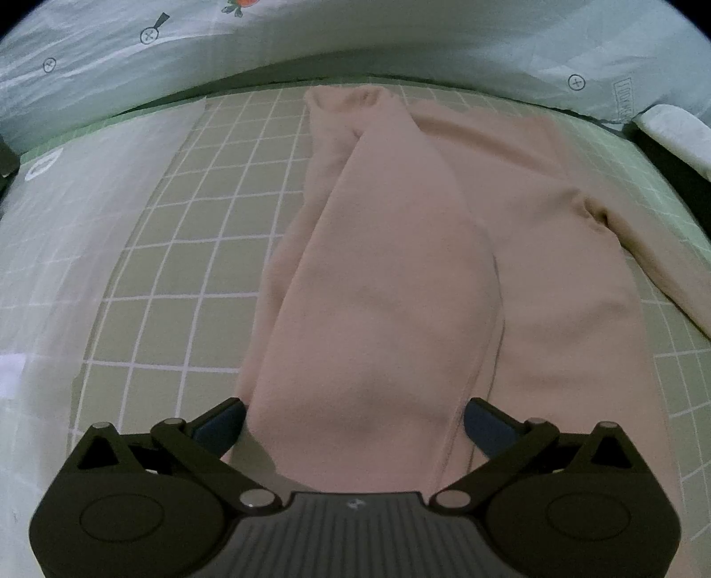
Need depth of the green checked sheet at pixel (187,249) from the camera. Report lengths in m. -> 0.197 meters
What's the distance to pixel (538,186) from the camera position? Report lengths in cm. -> 22.6 centimeters
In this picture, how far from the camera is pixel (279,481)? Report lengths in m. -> 0.124 meters
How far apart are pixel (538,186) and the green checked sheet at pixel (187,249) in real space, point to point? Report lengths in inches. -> 10.7 inches
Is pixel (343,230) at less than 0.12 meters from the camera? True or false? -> false
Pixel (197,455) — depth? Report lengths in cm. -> 7.2 centimeters
